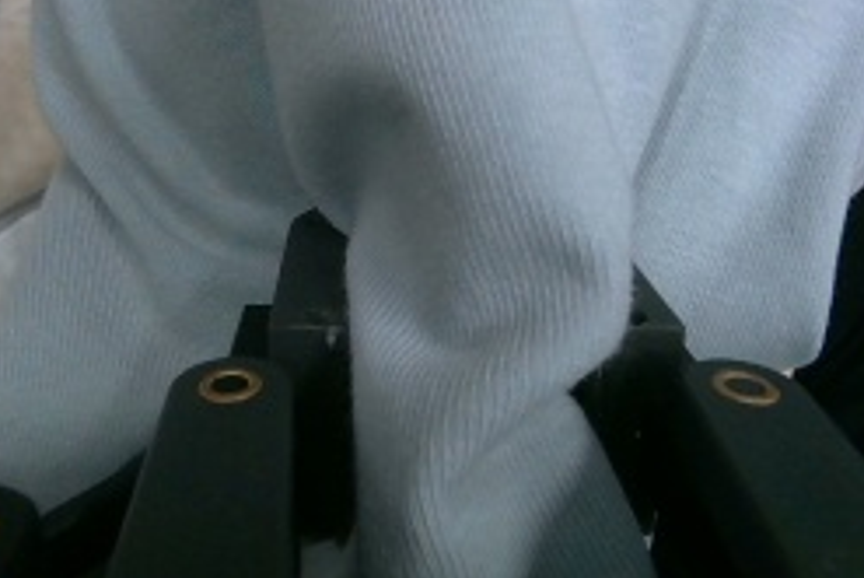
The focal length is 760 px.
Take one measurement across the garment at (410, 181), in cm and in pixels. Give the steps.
Physical span ~ 14.2 cm
Edges: (55, 117), (829, 258)
Span in pixels = sqrt((829 - 55)**2 + (258 - 117)**2) = 787 px
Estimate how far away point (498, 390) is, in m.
0.071
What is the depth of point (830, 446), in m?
0.065
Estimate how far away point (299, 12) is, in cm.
8.4
